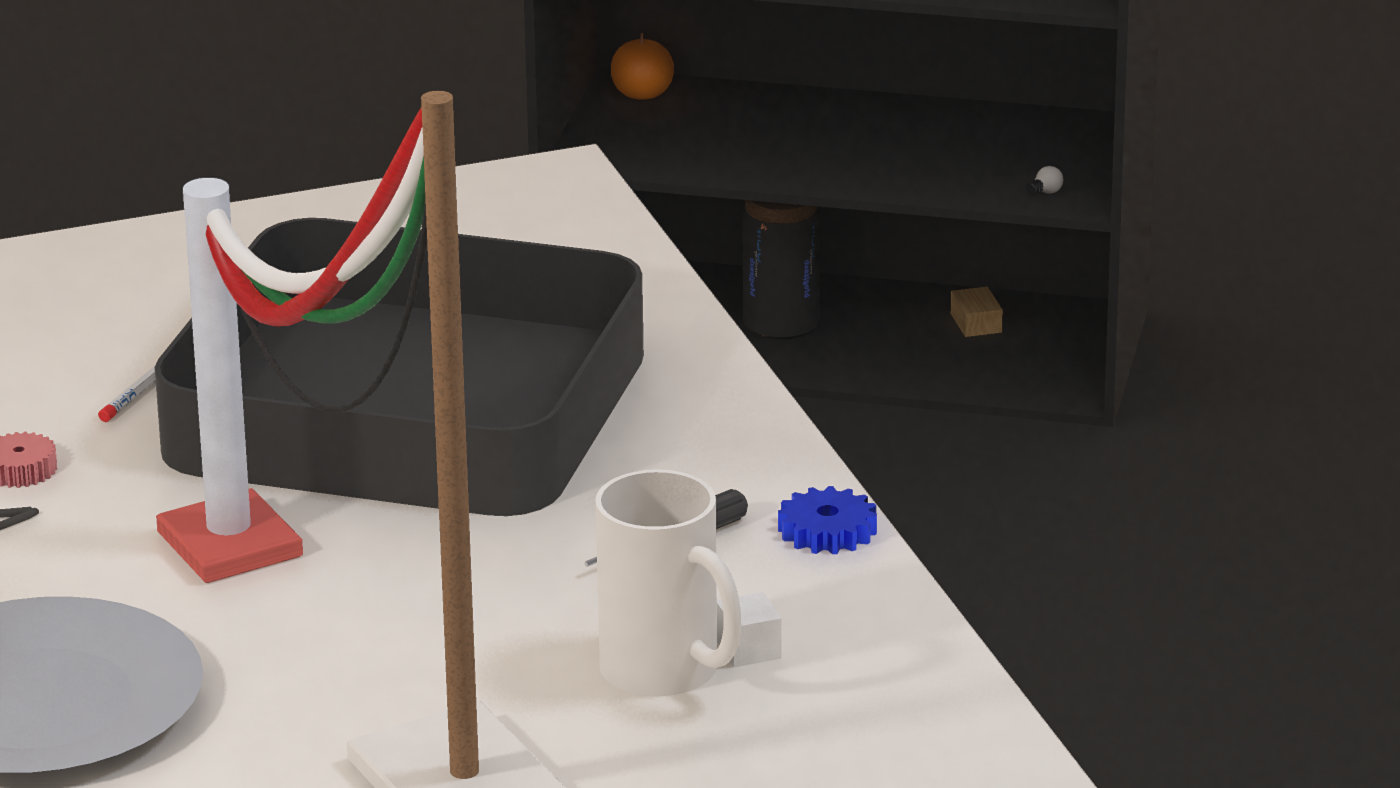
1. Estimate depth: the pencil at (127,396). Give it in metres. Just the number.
2.95
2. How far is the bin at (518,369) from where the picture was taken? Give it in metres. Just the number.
2.98
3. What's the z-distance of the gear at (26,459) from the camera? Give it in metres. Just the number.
2.86
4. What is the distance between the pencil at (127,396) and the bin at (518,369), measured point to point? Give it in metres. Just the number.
0.25
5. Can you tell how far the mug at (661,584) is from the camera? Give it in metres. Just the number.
2.61
